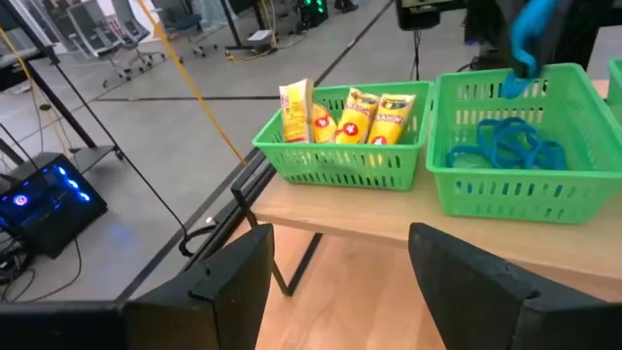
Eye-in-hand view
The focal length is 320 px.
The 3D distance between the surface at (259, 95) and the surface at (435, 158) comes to three hundred two centimetres.
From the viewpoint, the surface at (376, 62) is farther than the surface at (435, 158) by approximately two hundred seventy-nine centimetres.
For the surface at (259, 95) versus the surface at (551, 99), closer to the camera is the surface at (551, 99).
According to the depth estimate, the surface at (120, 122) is three hundred forty-four centimetres from the camera.
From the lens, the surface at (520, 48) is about nineteen centimetres away.
